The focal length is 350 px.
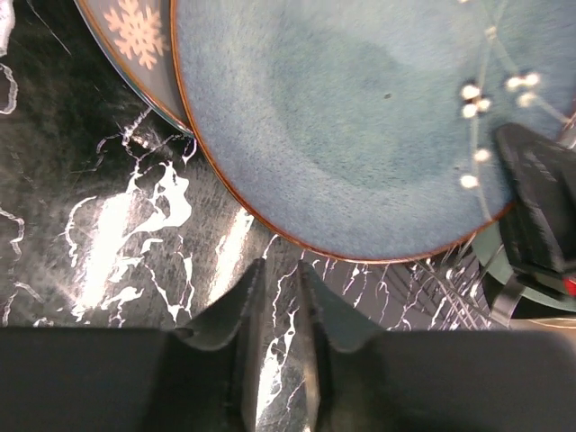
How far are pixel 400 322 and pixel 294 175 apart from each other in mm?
315

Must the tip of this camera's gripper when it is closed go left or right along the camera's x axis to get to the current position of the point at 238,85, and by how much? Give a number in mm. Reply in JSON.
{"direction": "left", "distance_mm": 20}

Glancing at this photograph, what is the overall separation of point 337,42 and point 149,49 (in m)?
0.085

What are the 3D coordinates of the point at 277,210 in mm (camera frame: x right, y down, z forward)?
(-6, -4, 169)

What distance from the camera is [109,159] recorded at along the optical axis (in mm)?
179

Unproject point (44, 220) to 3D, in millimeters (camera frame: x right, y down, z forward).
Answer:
(-121, 0, 172)

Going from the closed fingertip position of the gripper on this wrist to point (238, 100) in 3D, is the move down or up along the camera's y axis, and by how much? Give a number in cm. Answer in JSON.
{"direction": "up", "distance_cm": 7.2}

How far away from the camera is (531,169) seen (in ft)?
0.610

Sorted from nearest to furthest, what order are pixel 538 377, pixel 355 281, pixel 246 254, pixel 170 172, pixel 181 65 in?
pixel 538 377
pixel 181 65
pixel 170 172
pixel 246 254
pixel 355 281

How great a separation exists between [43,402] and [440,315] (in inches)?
20.31

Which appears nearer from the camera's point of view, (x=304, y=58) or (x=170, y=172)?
(x=304, y=58)

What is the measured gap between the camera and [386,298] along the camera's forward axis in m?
0.382

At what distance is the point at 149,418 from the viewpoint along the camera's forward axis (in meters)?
0.029

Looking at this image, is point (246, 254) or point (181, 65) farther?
point (246, 254)

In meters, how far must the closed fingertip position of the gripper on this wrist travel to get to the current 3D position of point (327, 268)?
0.164

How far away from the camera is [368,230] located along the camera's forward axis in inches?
7.21

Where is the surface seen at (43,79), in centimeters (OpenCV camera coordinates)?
(-10.8, -6.2, 15.3)

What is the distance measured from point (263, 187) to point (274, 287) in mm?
72

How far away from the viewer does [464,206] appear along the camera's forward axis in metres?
0.192

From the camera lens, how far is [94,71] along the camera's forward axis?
0.162 metres

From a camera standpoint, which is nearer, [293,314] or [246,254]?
[293,314]

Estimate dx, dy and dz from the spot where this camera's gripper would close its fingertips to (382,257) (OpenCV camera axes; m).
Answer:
(0.051, 0.001, 0.035)

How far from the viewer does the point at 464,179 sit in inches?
7.54

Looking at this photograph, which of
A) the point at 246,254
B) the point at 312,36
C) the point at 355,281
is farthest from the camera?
the point at 355,281

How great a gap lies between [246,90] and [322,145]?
0.151 ft

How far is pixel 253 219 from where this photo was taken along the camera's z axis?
24.5 cm

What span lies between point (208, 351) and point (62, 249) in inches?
7.32
